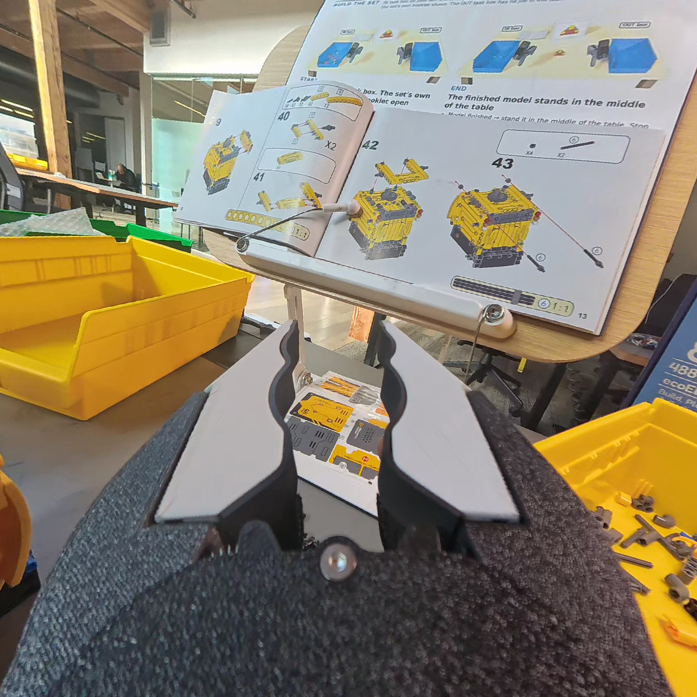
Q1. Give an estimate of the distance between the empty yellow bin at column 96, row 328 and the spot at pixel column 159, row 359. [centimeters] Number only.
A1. 9.8

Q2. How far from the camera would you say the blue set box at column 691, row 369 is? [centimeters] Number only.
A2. 30.4

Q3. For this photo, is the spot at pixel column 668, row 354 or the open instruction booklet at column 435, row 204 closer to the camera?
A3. open instruction booklet at column 435, row 204

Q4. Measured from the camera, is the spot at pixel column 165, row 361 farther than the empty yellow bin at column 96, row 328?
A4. yes

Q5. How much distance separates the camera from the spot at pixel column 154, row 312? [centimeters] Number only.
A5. 29.3

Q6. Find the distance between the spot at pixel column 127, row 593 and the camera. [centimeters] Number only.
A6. 5.0

